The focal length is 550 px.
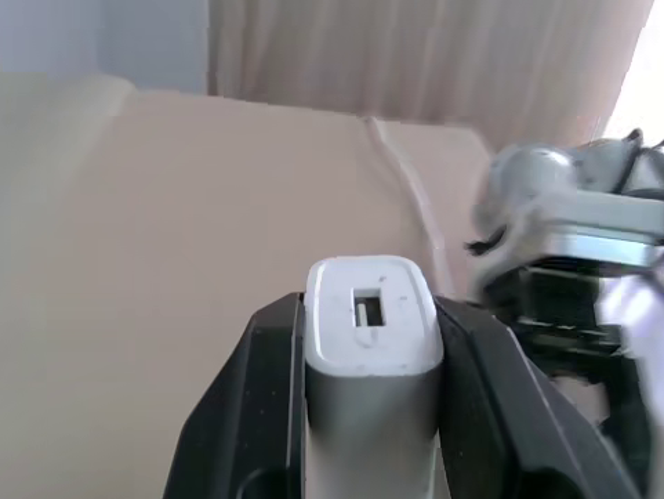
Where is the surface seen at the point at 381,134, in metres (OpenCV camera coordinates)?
(0.057, -0.132, 0.634)

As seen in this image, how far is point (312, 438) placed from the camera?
8.6cm

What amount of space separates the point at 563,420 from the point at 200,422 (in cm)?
4.4

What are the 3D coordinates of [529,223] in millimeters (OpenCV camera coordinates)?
(82, -11, 227)

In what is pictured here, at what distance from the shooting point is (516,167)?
30.6 centimetres

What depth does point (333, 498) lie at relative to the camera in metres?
0.09

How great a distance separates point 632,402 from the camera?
22.9 centimetres

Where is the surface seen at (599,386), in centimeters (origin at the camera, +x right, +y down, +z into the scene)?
(12.5, 6.4, 25.0)

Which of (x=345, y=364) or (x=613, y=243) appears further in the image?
(x=613, y=243)

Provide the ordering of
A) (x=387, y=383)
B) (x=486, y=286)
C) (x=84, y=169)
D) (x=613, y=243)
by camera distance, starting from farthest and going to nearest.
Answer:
(x=84, y=169), (x=486, y=286), (x=613, y=243), (x=387, y=383)

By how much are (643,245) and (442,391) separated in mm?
172

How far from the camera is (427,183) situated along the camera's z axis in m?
0.53

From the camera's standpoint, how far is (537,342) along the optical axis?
25.0cm

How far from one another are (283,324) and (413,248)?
347 mm

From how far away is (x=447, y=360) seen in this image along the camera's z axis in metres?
0.08

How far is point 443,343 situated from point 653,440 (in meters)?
0.20

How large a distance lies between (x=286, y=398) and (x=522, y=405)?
1.13 inches

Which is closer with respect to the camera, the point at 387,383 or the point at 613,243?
the point at 387,383

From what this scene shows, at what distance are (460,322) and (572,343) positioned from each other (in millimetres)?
190

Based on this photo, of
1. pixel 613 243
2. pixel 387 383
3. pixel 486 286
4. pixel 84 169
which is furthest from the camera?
pixel 84 169

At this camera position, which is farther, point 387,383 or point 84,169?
point 84,169

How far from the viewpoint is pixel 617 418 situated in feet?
0.75

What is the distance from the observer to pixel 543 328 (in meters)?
0.25
